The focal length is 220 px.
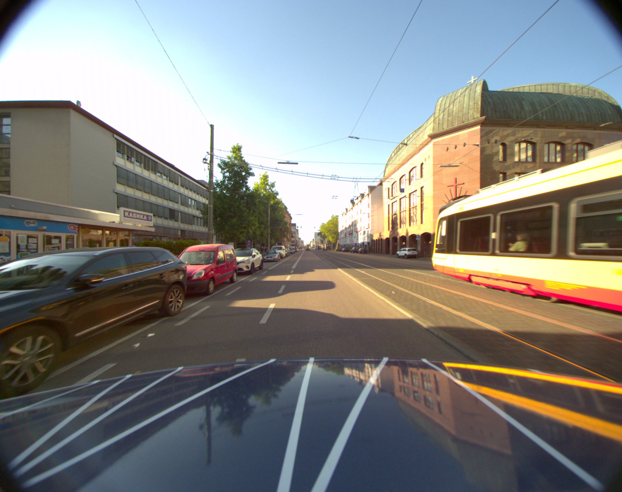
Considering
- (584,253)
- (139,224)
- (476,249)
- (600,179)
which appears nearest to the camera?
(600,179)

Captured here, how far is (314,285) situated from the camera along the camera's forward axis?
9.08m

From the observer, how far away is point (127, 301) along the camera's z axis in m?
3.89

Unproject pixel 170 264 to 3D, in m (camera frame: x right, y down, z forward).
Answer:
(-3.56, 0.39, 5.47)

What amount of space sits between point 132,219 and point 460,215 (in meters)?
19.9

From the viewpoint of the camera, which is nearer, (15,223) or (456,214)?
(456,214)

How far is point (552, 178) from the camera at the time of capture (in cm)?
510

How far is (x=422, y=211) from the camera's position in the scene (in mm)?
32156

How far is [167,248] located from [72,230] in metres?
10.1

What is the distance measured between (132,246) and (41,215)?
6211 millimetres

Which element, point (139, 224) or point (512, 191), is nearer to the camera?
point (512, 191)

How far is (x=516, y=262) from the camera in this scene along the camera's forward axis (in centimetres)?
588

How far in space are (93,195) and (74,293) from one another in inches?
1170

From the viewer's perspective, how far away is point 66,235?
1141 centimetres

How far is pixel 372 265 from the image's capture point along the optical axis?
1744cm

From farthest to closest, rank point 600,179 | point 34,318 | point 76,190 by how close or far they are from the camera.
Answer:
point 76,190
point 600,179
point 34,318

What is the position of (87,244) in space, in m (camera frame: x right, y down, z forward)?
(-14.30, -0.23, 13.92)

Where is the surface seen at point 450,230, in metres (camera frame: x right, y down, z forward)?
(5.76, -0.76, 9.08)

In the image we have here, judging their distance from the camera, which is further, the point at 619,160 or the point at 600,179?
the point at 600,179

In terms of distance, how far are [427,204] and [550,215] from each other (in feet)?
82.1

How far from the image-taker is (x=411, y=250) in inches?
1249

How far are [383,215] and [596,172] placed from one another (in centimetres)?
4470

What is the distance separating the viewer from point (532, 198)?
5.53 meters
